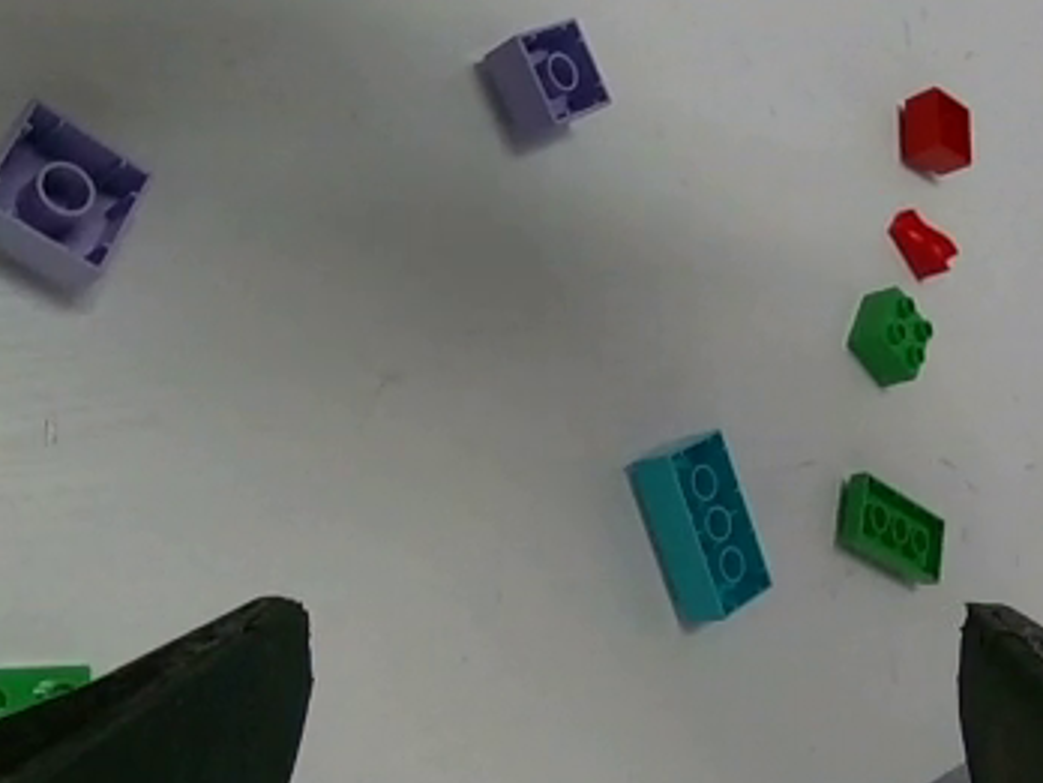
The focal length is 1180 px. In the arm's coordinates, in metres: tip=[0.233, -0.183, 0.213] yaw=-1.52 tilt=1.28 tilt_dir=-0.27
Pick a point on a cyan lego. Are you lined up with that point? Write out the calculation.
Cyan lego: at (699, 526)
Spot straight below the gripper: (51, 702)
Error right in the image ~ 0.205 m
Error up in the image ~ 0.075 m
Image right, in the arm's axes = (cos(yaw), sin(yaw)) = (cos(-1.52), sin(-1.52)) = (0.051, -0.999)
Image up, in the arm's axes = (-sin(yaw), cos(yaw)) = (0.999, 0.051)
Move = error right * image right + error up * image up = 0.205 * (0.051, -0.999) + 0.075 * (0.999, 0.051) = (0.085, -0.201) m
Goal = tip + move = (0.233, -0.183) + (0.085, -0.201) = (0.318, -0.384) m
Distance to move = sqrt(0.085**2 + (-0.201)**2) = 0.218 m
Lined up (within 0.02 m)? 0.218 >= 0.02, so no
